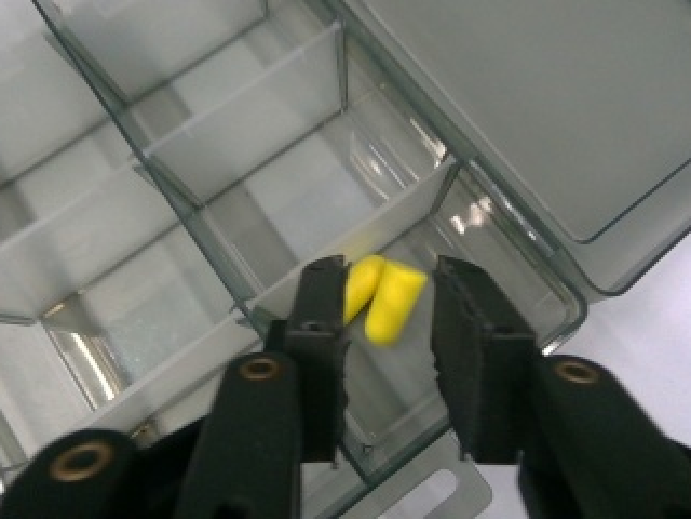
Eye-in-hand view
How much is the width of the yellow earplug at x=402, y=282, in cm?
1.1 cm.
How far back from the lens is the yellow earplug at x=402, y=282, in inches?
4.8 in.
